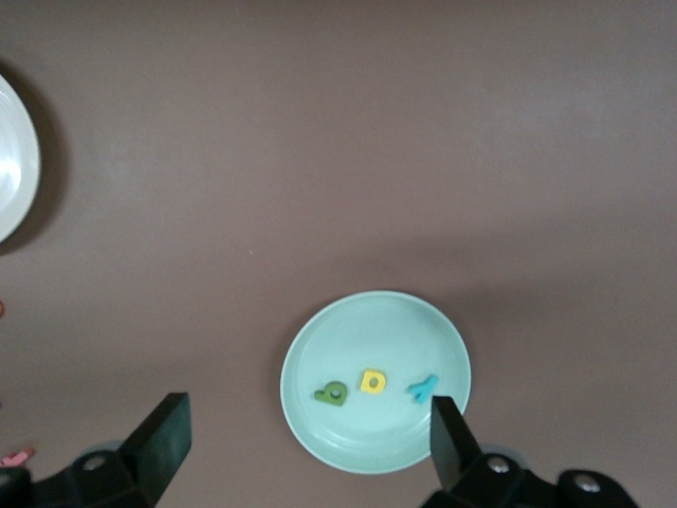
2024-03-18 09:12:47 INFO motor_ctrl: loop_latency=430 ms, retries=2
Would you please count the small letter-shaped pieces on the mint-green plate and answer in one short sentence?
There are three small letter-shaped pieces on the plate.
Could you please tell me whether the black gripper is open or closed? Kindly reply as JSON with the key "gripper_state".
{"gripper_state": "open"}
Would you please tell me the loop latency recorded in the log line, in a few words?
It was 430 ms.
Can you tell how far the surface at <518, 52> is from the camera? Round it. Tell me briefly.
Somewhere near 0.41 metres.
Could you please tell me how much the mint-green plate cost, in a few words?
Sorry, the photo can't tell.
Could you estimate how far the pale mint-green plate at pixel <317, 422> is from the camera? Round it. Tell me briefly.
About 0.44 metres from the camera.
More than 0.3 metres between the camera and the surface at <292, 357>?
yes
